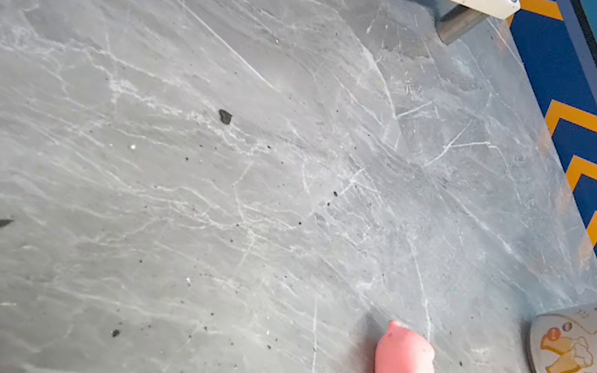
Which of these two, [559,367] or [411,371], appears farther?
[559,367]

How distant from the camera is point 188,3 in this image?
0.23 meters

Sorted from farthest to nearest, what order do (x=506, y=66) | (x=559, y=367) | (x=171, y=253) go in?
(x=506, y=66)
(x=559, y=367)
(x=171, y=253)

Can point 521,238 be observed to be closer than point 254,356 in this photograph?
No

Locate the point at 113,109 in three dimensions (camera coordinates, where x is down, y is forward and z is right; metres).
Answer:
(-0.026, 0.185, -0.069)

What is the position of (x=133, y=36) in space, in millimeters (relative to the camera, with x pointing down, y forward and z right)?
(-57, 204, -67)

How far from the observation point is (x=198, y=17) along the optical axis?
23.3 centimetres

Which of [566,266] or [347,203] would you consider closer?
[347,203]

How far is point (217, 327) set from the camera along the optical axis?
0.588 feet

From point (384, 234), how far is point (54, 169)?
0.18m

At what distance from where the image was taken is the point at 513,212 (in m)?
0.42

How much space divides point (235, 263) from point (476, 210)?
0.812 ft

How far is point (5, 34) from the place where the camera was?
169 mm

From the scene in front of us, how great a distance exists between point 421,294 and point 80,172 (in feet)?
0.66

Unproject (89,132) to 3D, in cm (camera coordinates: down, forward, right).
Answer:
(-1.7, 17.5, -7.4)

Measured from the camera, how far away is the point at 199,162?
0.662ft

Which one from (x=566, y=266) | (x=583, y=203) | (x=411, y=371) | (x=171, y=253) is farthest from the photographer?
(x=583, y=203)

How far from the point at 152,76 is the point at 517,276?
0.33 meters

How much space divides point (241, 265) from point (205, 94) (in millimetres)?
75

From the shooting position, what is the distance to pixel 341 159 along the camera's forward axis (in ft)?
0.88

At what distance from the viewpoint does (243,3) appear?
0.849ft

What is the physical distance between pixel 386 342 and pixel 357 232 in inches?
2.38

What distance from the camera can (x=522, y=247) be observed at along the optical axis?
408 millimetres
